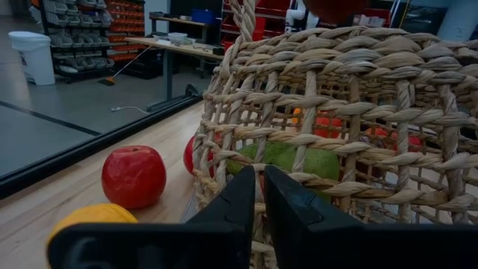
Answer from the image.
In the comparison of the basket at 402,107 and the red apple at 133,172, the gripper's nearest is the basket.
